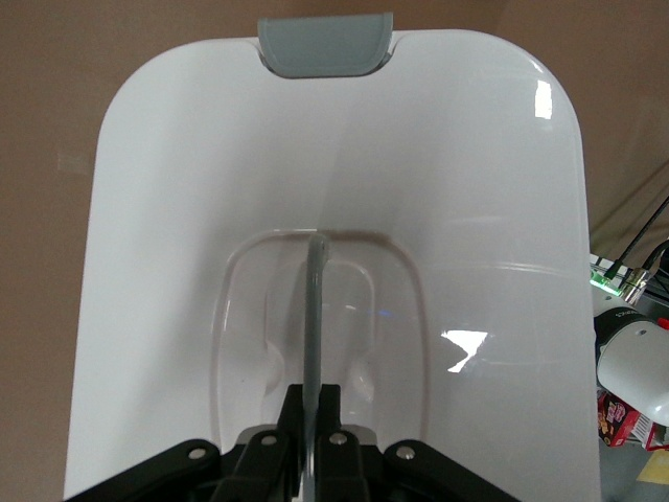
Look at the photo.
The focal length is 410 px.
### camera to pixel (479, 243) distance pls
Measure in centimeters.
Pixel (479, 243) sits about 18.4 cm away.

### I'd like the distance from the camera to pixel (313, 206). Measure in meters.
Somewhere near 0.202 m.

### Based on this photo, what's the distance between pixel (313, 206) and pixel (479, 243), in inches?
They're about 3.2 in apart.

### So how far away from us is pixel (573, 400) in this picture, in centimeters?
Pixel (573, 400) sits about 16.8 cm away.

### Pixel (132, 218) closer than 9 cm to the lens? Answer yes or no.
no

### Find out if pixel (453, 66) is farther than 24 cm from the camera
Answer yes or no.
no

